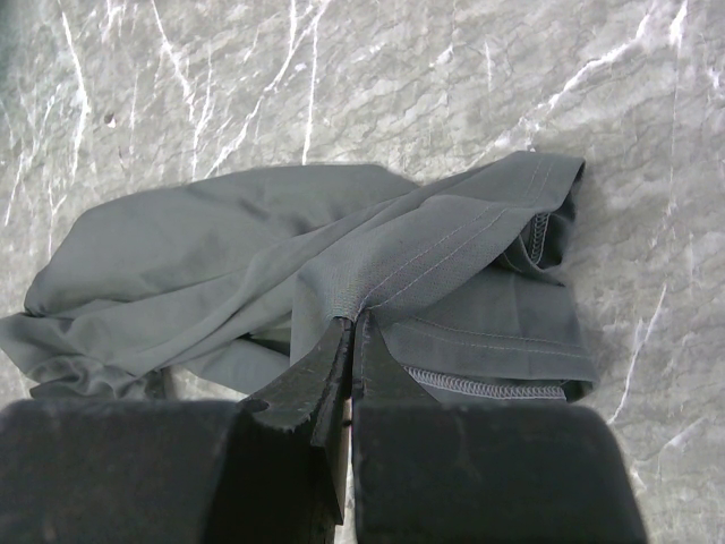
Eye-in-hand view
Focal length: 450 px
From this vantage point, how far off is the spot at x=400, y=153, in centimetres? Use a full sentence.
The spot at x=400, y=153 lies at roughly 29.0 centimetres from the camera.
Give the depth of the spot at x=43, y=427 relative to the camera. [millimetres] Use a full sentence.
The spot at x=43, y=427 appears at a camera distance of 33 millimetres.
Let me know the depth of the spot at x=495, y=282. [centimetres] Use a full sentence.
In camera coordinates, the spot at x=495, y=282 has a depth of 24.7 centimetres.
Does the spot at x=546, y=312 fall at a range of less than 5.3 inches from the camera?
no
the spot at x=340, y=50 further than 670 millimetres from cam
no
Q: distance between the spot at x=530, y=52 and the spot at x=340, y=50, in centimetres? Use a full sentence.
Taking depth into account, the spot at x=530, y=52 and the spot at x=340, y=50 are 12.6 centimetres apart.
